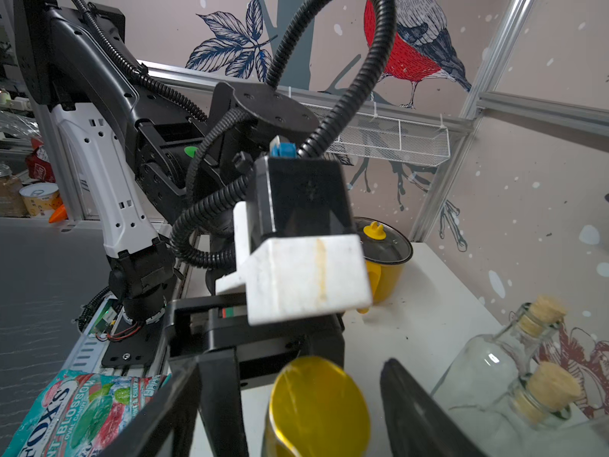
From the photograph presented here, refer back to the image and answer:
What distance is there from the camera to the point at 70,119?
295mm

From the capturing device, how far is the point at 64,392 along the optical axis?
314 millimetres

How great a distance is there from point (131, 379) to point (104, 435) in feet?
0.22

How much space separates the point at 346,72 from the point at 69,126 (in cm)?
55.6

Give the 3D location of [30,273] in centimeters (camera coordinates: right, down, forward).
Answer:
(-54.8, 8.3, 48.4)

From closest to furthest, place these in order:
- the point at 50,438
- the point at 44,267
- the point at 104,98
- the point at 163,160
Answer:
the point at 163,160
the point at 104,98
the point at 50,438
the point at 44,267

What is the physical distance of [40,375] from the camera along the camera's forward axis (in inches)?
13.80

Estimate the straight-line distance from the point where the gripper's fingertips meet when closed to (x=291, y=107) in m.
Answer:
0.14

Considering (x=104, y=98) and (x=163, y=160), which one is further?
(x=104, y=98)

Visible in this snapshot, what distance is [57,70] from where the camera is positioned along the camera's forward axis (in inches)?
10.66

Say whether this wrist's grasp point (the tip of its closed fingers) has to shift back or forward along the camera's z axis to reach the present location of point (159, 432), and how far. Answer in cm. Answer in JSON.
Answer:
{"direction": "back", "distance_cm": 3.0}

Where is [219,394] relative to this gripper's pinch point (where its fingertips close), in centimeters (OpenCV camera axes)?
(-3.2, 1.6, 1.2)

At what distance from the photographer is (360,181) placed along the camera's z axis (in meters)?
0.79

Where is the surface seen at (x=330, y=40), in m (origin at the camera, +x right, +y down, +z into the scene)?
(0.057, -0.397, 0.581)

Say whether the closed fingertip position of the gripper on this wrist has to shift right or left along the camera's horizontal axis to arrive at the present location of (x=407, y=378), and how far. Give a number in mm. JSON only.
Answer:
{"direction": "right", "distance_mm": 37}

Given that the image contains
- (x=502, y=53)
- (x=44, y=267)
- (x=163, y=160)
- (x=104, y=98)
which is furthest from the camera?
(x=502, y=53)

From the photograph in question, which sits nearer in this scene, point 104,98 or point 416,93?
point 104,98

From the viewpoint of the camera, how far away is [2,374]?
1.121ft

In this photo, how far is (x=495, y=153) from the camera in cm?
67.9

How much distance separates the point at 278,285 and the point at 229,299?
0.242 ft

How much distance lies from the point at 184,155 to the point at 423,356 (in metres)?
0.53

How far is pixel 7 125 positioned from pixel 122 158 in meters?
0.81

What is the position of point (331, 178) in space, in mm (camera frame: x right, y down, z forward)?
(8, -15, 83)

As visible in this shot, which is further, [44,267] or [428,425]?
[44,267]

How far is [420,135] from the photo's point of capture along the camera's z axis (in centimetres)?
67.9

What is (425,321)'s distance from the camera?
1.920 feet

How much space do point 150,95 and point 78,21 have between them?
10.8cm
